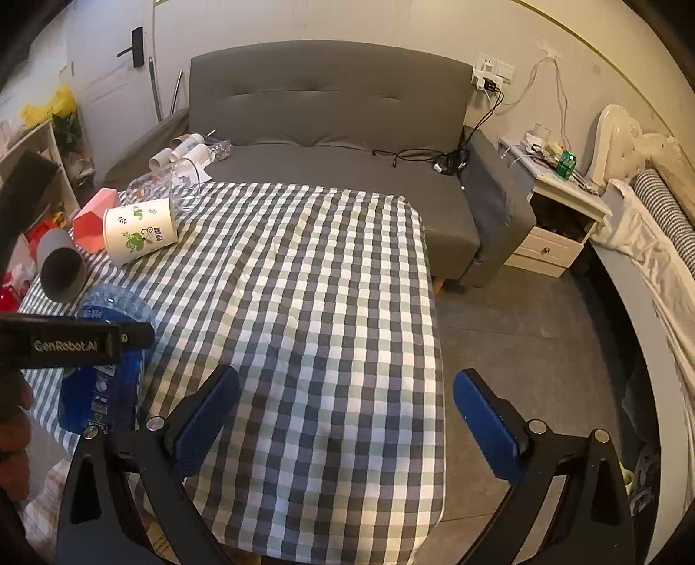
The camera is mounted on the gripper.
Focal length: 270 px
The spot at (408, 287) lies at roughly 0.249 meters from the camera.
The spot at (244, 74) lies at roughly 0.737 meters from the camera.
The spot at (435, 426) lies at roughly 0.169 meters from the camera.
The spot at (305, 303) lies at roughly 0.228 meters from the camera.
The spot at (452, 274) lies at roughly 0.777 meters from the camera.
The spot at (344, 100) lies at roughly 0.804 meters from the camera.
